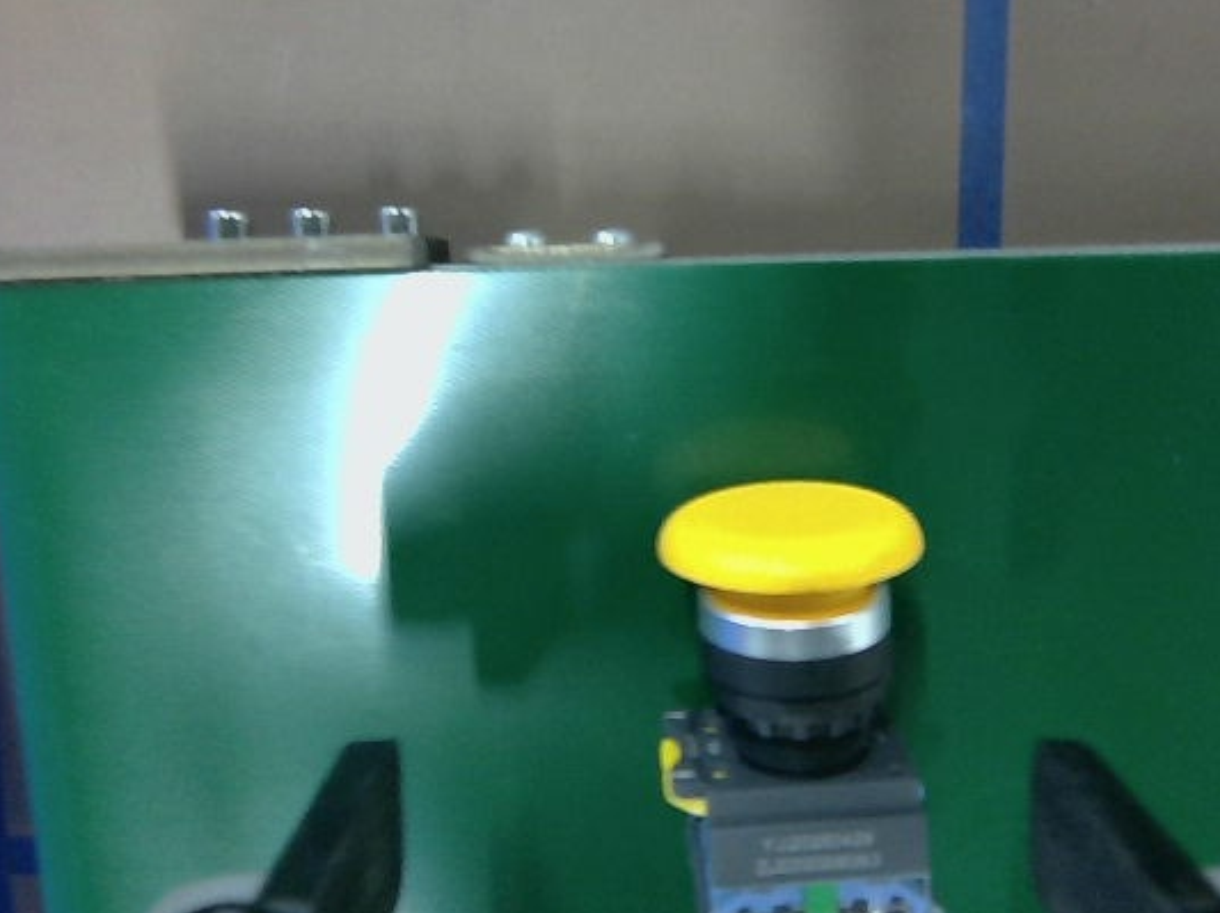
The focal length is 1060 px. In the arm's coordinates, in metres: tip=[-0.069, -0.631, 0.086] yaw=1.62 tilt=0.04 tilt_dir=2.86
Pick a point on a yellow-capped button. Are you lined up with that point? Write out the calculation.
Yellow-capped button: pixel (783, 538)
Spot straight below the gripper: (721, 734)
Offset right in the image ≈ 0.010 m
Offset up in the image ≈ 0.034 m
Image right, in the arm's axes = (cos(yaw), sin(yaw)) = (cos(1.62), sin(1.62)) = (-0.049, 0.999)
Image up, in the arm's axes = (-sin(yaw), cos(yaw)) = (-0.999, -0.049)
Move = offset right × image right + offset up × image up = 0.010 × (-0.049, 0.999) + 0.034 × (-0.999, -0.049) = (-0.034, 0.008) m
New position = tip + move = (-0.069, -0.631) + (-0.034, 0.008) = (-0.103, -0.623) m
Distance to move = √((-0.034)² + 0.008²) = 0.035 m
Lined up (within 0.02 m)? 0.035 ≥ 0.02, so no
